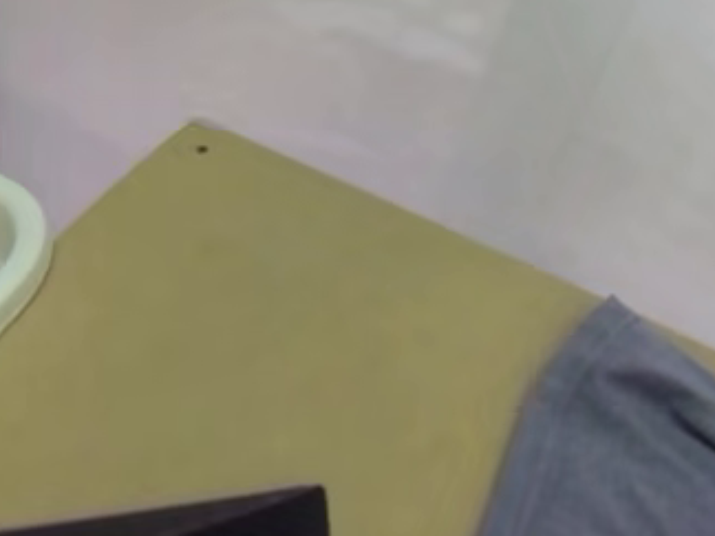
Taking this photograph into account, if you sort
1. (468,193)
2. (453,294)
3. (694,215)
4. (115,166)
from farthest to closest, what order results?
(115,166)
(468,193)
(694,215)
(453,294)

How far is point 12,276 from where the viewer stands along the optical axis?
1.115 ft

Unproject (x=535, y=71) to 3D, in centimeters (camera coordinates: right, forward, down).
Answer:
(11.5, 49.3, -13.4)

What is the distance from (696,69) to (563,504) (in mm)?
293

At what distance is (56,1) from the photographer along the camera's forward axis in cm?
64.0

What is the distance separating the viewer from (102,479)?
0.962 feet

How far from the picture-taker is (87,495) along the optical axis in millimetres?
287

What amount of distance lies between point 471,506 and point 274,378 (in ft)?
0.347

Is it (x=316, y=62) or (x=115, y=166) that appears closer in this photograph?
(x=316, y=62)

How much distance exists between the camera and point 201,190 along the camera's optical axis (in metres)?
0.431

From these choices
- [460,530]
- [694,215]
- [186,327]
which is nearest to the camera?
[460,530]

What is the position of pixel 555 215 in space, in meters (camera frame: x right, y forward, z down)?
(0.145, 0.549, -0.040)

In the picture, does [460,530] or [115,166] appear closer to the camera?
[460,530]

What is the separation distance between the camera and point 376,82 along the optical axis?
0.551 meters

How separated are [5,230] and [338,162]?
0.962 feet

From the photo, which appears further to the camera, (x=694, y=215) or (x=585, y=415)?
(x=694, y=215)

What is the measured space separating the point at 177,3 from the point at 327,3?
0.139 metres

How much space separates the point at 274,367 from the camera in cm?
35.1

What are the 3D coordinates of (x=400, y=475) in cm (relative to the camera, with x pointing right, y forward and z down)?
(1.7, 32.0, 8.9)

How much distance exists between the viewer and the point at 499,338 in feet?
1.282

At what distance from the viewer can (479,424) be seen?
348mm

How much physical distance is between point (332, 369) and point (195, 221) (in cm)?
11.9

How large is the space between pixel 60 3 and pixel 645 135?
1.718 ft
